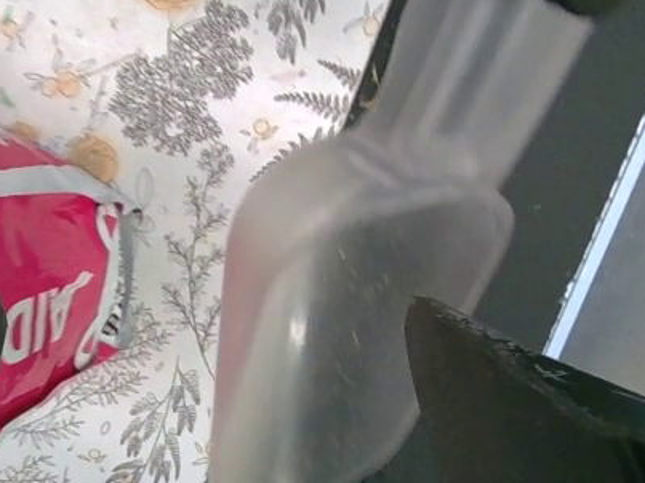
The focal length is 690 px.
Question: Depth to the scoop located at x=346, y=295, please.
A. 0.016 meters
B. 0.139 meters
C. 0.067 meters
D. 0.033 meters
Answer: B

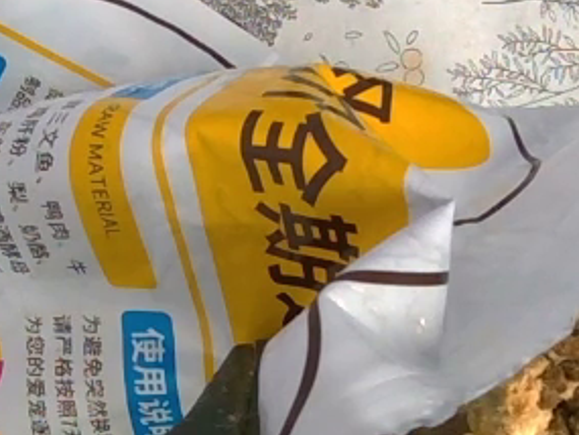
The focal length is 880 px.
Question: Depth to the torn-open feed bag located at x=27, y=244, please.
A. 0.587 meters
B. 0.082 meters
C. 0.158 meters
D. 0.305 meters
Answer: C

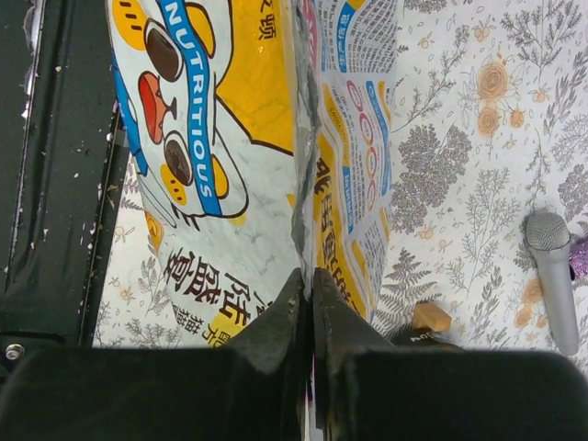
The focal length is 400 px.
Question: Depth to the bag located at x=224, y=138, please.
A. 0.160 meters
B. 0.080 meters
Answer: A

